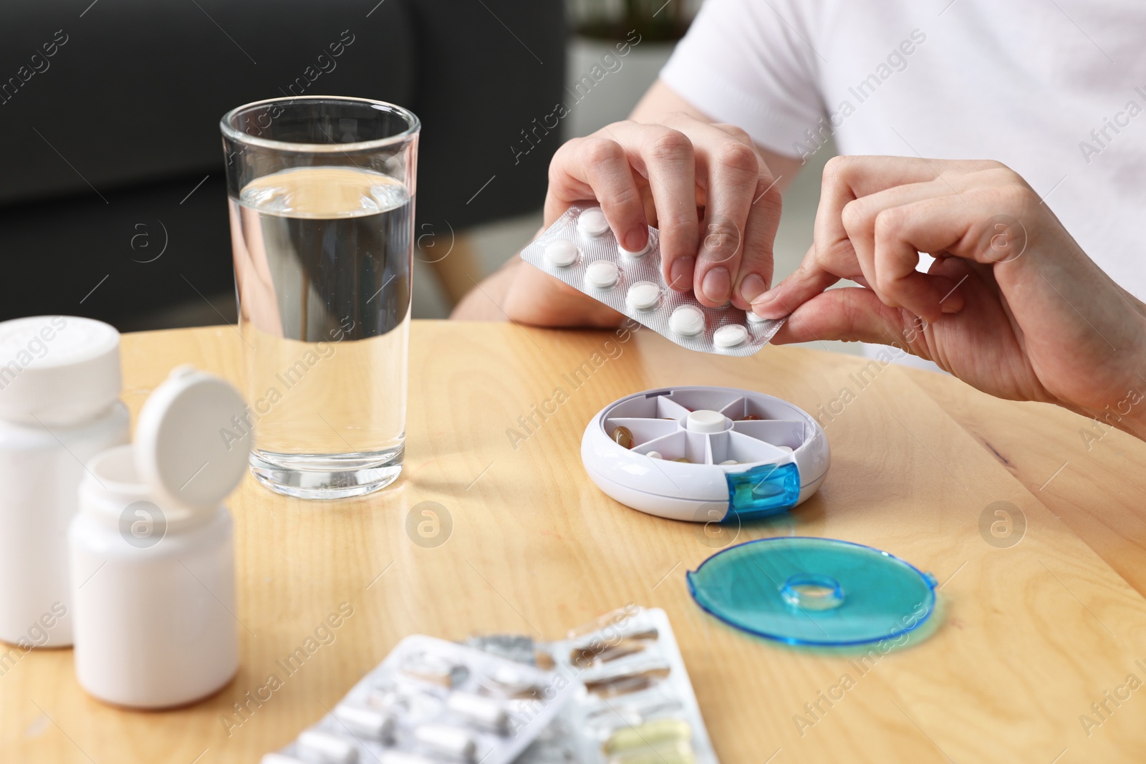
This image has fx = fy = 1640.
Looking at this picture, how long is the glass of water located at (x=324, y=286)? No need to be exact. Say it as you would aloud. Answer: one hundred forty-one millimetres
Give an estimate of the overall length of the translucent blue lid. No need to be exact. Say it as you would aloud. Answer: seventy-nine millimetres
Estimate the actual length of the white plastic pill bottle located at (x=162, y=550). No need to be exact. Say it as you would aloud. Answer: ninety-five millimetres
How far is the glass of water located at (x=324, y=286) from where the picture was taken? No need to be exact. Say it as you would aloud. Answer: five hundred sixty-one millimetres
What gripper opening do I need for the white plastic pill bottle located at (x=162, y=550)? No need to be exact. Say it as you would aloud. Answer: forty-five millimetres
Grasp planning: width of the white bottle cap located at (x=193, y=439)? No need to be exact. Say it as you would aloud. Answer: thirty-eight millimetres
Test: the glass of water located at (x=324, y=286) width greater than 31 millimetres? Answer: yes
